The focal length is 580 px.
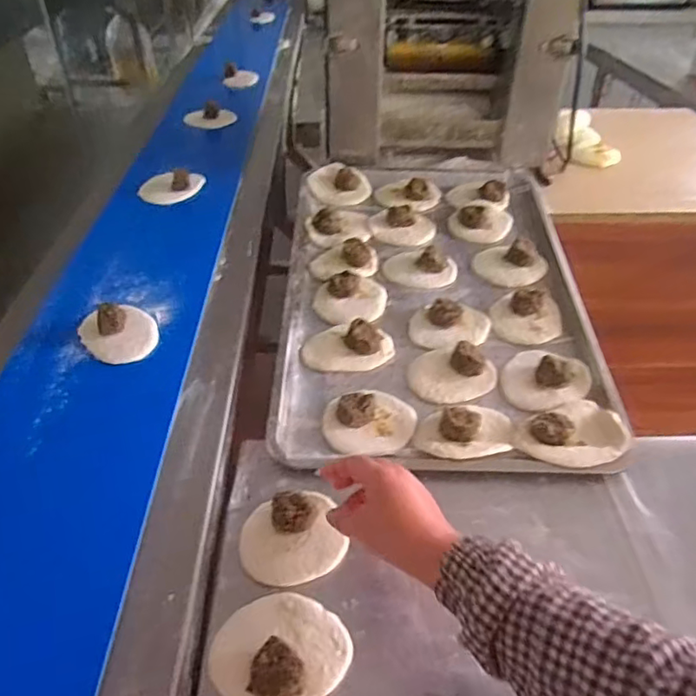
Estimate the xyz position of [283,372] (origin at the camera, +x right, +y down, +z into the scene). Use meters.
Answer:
(-0.077, 0.030, 0.689)

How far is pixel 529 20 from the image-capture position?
2.903 feet

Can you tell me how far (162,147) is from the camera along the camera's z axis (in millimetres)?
1204

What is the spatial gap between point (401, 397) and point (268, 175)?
562 millimetres

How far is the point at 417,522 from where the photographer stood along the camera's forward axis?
0.436 meters

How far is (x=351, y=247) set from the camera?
83.9 cm

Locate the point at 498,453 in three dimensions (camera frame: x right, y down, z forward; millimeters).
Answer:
(160, 112, 612)

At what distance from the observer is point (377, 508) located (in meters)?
0.446

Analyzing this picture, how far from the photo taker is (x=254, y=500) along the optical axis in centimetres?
58.5

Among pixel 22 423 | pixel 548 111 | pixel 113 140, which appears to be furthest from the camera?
pixel 113 140

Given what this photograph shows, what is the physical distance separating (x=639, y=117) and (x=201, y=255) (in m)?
0.974

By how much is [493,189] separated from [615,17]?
6.518 ft

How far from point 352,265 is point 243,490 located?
0.385m

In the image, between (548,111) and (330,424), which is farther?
(548,111)

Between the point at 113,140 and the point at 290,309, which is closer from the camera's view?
the point at 290,309

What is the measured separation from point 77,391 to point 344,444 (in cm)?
29.5

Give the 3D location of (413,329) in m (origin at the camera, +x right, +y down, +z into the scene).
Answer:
(0.085, -0.024, 0.750)

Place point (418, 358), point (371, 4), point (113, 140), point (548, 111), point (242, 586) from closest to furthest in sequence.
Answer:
1. point (242, 586)
2. point (418, 358)
3. point (371, 4)
4. point (548, 111)
5. point (113, 140)

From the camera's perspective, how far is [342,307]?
0.784 metres

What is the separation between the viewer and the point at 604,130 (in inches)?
48.91

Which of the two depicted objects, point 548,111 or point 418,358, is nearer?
point 418,358

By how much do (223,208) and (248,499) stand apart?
0.546m

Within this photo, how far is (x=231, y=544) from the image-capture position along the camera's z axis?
1.783 ft
